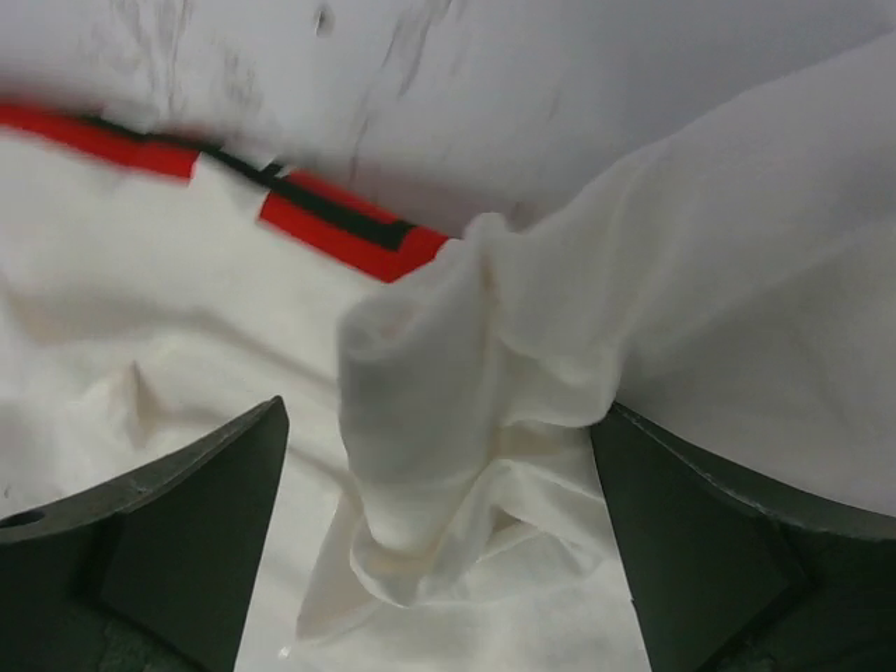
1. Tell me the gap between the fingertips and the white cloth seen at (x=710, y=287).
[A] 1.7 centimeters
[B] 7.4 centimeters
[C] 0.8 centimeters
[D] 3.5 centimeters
B
